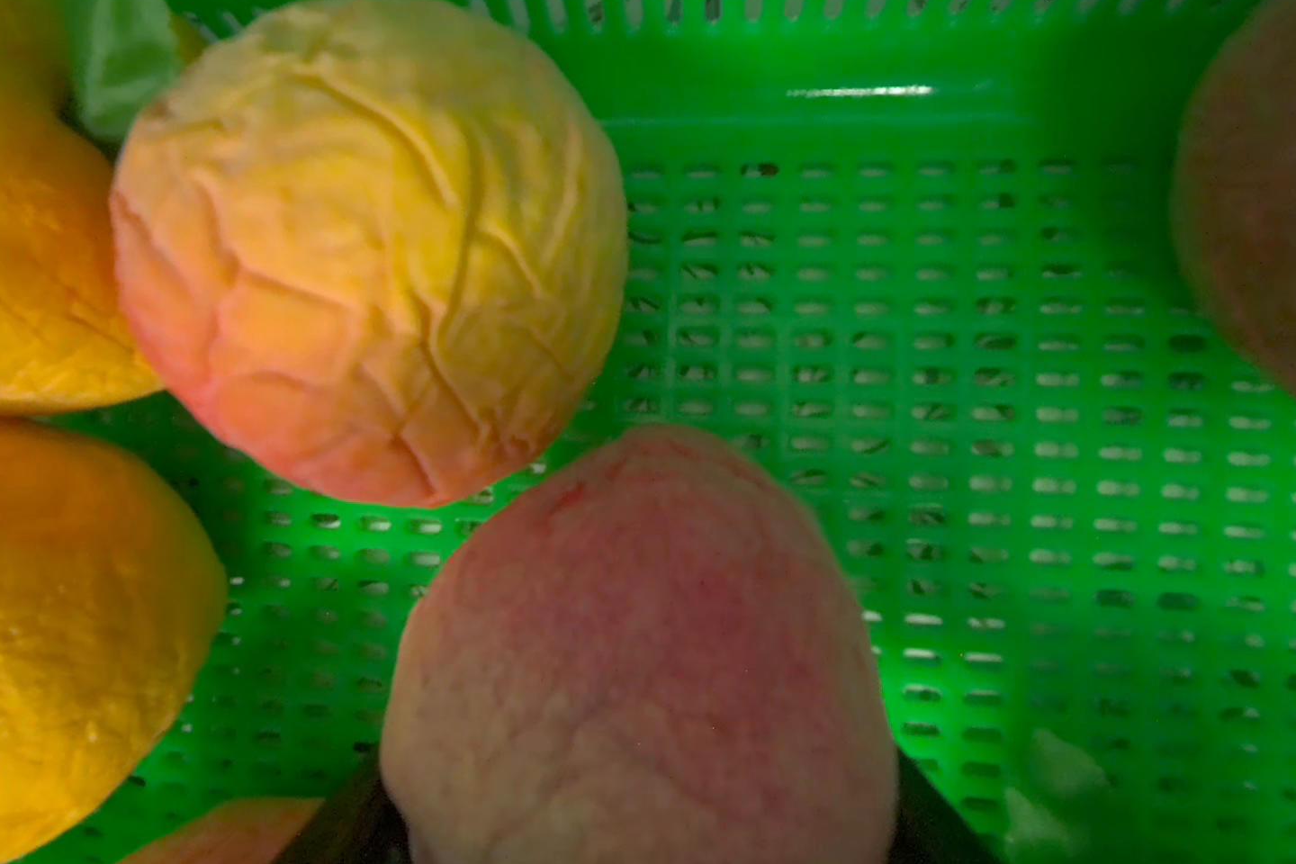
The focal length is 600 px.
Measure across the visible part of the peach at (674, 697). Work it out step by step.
Physical span ≈ 5.8 cm
Opposite edges: (391, 697), (880, 697)
Span in pixels = 880 - 391 = 489 px
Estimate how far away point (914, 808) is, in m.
0.074
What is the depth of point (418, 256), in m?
0.068
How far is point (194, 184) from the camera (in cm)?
6.7
